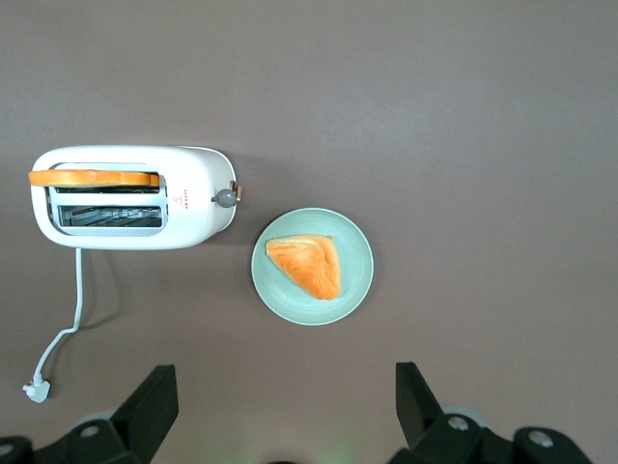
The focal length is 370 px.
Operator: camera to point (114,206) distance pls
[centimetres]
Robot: roughly 47.3 cm
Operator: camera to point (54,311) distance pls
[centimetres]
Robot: roughly 64.8 cm
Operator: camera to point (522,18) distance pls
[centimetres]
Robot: roughly 56.6 cm
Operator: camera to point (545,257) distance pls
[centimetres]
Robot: roughly 63.3 cm
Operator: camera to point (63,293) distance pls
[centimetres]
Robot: roughly 64.2 cm
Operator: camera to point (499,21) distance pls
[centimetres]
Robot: roughly 56.6 cm
